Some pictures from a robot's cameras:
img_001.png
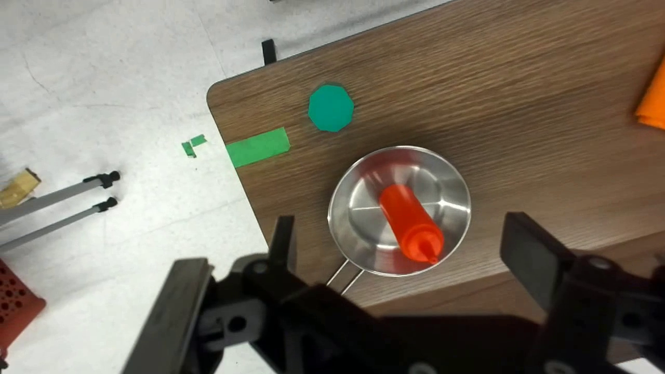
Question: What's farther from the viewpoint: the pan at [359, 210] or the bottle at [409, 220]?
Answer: the pan

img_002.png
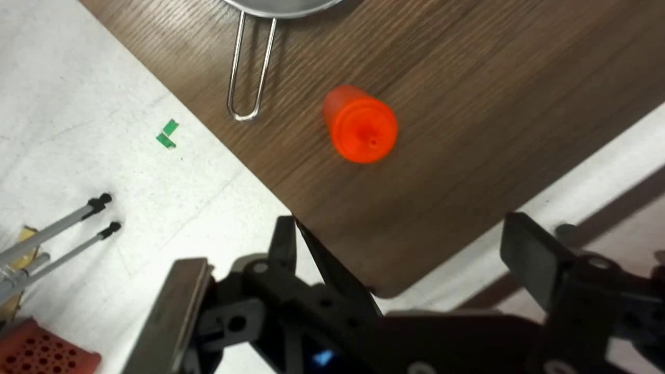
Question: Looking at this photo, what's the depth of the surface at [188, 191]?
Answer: 102.9 cm

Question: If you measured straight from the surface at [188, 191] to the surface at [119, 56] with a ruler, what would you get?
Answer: 36.7 cm

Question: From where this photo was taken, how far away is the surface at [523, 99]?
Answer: 28.8 cm

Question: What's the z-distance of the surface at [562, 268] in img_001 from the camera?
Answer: 12.5 cm

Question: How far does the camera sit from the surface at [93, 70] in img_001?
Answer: 100.5 cm

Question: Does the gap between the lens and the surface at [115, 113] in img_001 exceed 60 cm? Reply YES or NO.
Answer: YES

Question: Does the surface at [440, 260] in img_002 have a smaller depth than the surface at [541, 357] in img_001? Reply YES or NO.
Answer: NO

